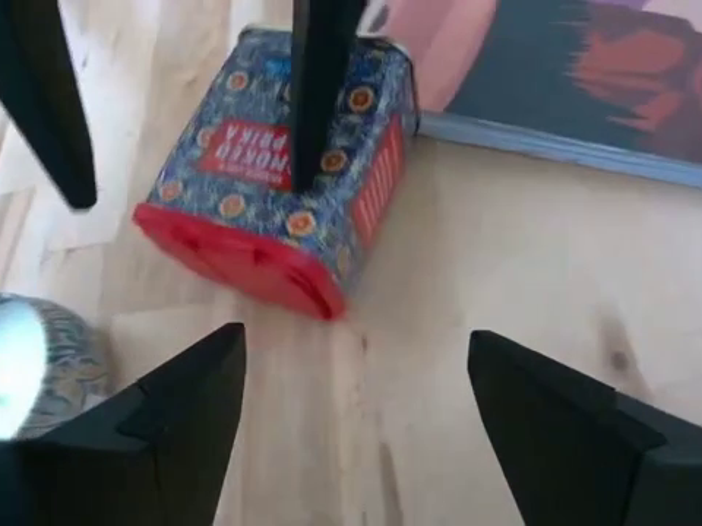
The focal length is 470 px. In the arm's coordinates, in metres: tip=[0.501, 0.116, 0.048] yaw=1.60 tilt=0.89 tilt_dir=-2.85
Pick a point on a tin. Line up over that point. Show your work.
Tin: at (278, 167)
Spot straight below the gripper: (394, 390)
Offset right in the picture ~ -0.022 m
Offset up in the picture ~ 0.056 m
Picture right, in the arm's axes = (cos(yaw), sin(yaw)) = (cos(1.60), sin(1.60)) = (-0.029, 1.000)
Picture up, in the arm's axes = (-sin(yaw), cos(yaw)) = (-1.000, -0.029)
Move = offset right * picture right + offset up * picture up = -0.022 * (-0.029, 1.000) + 0.056 * (-1.000, -0.029) = (-0.055, -0.024) m
Target = tip + move = (0.501, 0.116) + (-0.055, -0.024) = (0.446, 0.092) m
Distance to move = sqrt((-0.055)**2 + (-0.024)**2) = 0.060 m
Already lined up (within 0.02 m)? 0.060 >= 0.02, so no
